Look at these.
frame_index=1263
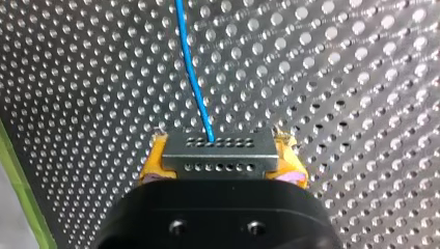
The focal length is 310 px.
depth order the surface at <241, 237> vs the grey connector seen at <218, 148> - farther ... The grey connector seen at <218, 148>.
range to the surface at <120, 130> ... 36 centimeters.
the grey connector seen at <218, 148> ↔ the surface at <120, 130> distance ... 27 centimeters.
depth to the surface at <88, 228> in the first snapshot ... 45 centimeters.
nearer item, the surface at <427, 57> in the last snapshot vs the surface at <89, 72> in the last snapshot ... The surface at <427, 57> in the last snapshot.
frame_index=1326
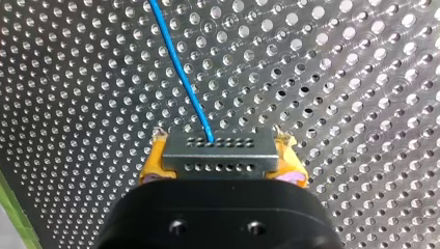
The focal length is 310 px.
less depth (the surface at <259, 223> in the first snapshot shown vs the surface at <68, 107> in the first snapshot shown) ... The surface at <259, 223> in the first snapshot shown.
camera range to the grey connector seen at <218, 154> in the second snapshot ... 11 centimeters.
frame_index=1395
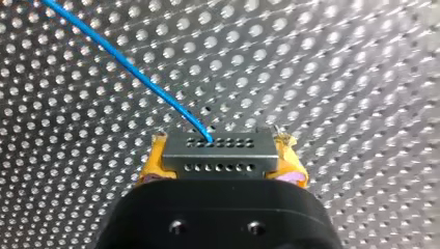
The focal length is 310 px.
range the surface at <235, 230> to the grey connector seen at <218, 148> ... 5 centimeters.
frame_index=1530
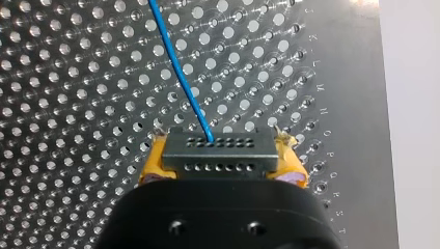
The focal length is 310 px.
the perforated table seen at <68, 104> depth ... 29 centimeters.
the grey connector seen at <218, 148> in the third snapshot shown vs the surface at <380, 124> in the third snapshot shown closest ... The grey connector seen at <218, 148> in the third snapshot shown.
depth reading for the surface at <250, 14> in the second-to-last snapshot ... 26 centimeters.
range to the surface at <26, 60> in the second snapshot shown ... 35 centimeters.
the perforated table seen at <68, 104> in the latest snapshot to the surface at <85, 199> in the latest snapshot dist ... 10 centimeters.
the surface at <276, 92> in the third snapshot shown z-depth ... 28 centimeters.
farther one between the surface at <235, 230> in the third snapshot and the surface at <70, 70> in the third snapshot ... The surface at <70, 70> in the third snapshot.
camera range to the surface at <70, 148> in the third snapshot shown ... 35 centimeters.
